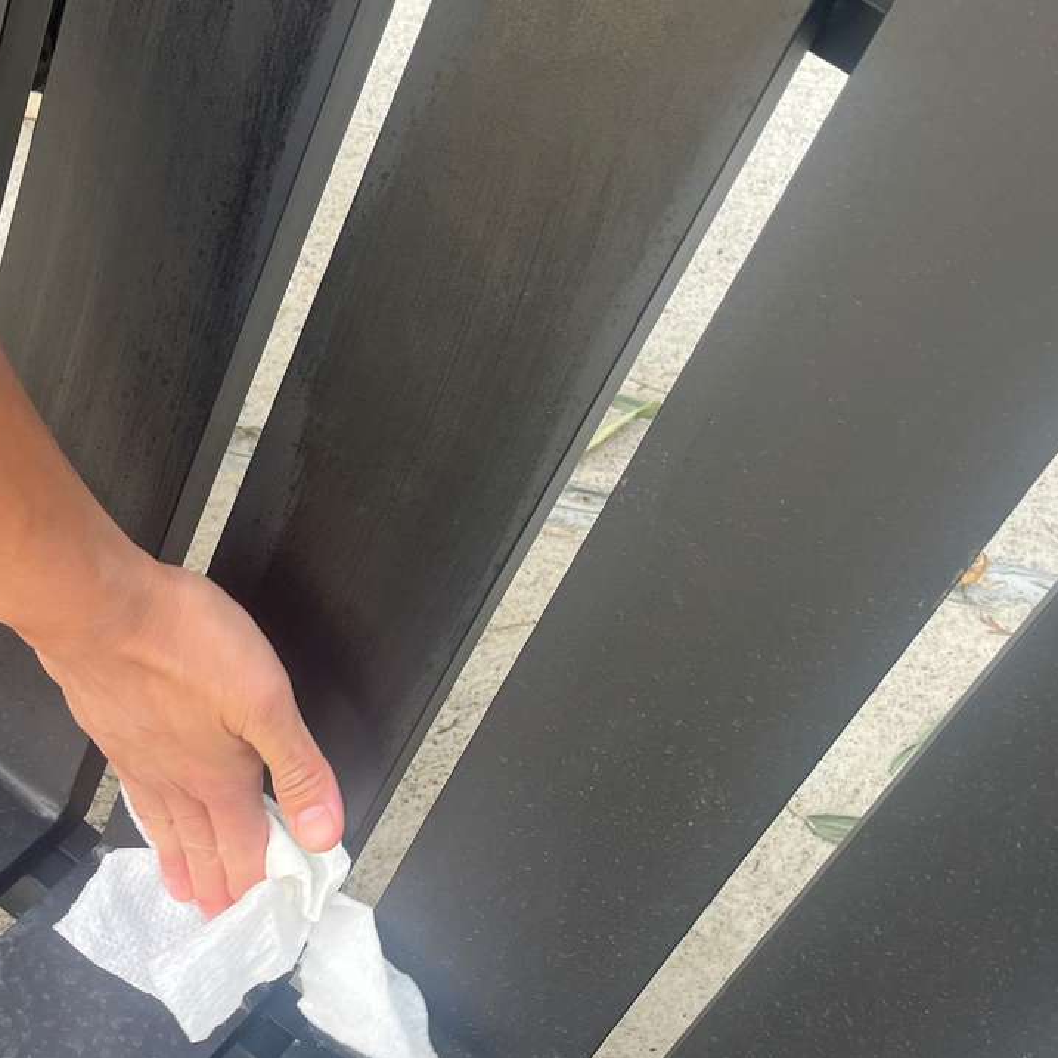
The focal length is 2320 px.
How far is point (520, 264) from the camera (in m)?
0.922
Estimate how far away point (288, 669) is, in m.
1.091
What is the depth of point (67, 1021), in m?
1.169
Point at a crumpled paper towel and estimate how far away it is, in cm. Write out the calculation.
Position in the image: (257, 952)
Endpoints: (80, 894), (425, 1005)
Size in pixels = √((425 - 80)² + (1005 - 894)²) = 362 px
Physical size ≈ 18.0 cm
Depth = focal length · physical size / size in pixels = 2320 · 18.0 / 362 = 115.4 cm
